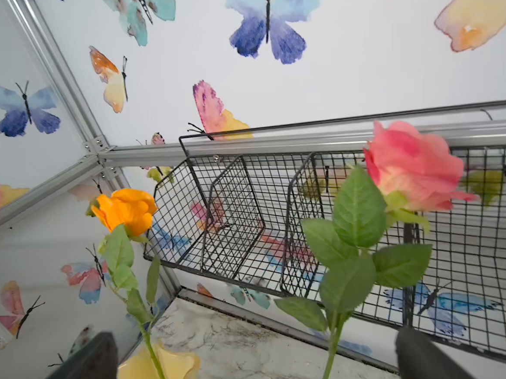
Q: If the image were flipped top to bottom before planning, on which side, right or left, would the pink rose at (413, 167) appear?
A. left
B. right
A: B
Q: If the camera rolled a full turn around its lens axis, which side of the image would the pink rose at (413, 167) be on, left or right?
A. right
B. left
A: A
